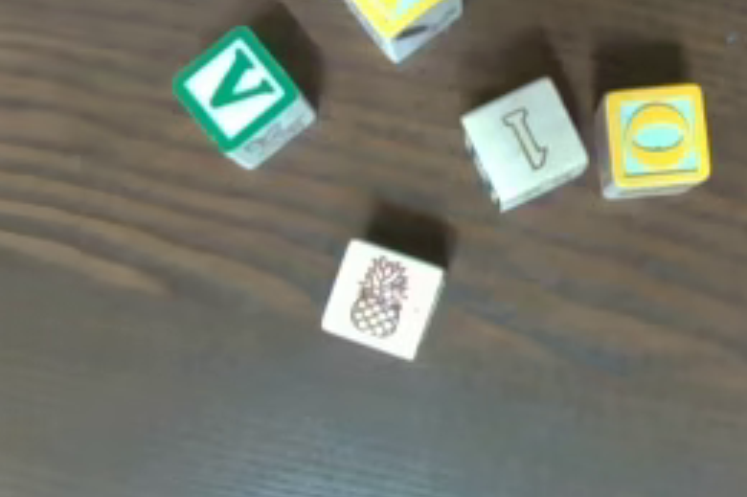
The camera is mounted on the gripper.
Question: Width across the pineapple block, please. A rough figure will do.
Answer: About 3 cm.

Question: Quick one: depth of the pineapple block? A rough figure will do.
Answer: About 29 cm.

